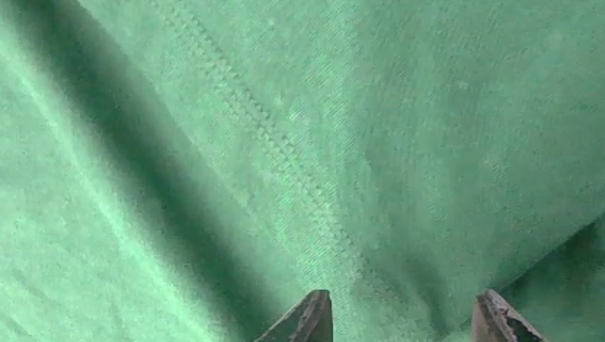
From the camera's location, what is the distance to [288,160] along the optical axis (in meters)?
0.166

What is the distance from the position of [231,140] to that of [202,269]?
4.0 cm

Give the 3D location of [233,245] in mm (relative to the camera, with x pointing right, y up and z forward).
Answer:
(-19, -21, 183)

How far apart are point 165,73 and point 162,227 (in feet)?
0.142

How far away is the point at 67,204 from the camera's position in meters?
0.215

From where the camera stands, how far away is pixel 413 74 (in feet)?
0.473

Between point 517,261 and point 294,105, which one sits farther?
point 294,105

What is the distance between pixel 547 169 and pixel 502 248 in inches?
0.85

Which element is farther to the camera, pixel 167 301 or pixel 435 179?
pixel 167 301

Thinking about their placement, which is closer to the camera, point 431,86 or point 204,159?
point 431,86

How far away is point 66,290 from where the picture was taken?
22.9cm

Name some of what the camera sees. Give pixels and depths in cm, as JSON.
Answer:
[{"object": "shirt", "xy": [524, 54], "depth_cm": 13.0}]

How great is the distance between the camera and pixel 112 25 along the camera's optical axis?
18.4 centimetres

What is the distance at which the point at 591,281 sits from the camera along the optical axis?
13.4 centimetres

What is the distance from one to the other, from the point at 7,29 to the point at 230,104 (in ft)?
0.252

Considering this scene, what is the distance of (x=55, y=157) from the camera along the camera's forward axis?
211 millimetres

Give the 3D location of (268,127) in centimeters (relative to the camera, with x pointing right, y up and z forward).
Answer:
(-0.8, 1.1, 16.7)

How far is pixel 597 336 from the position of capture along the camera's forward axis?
13.5cm
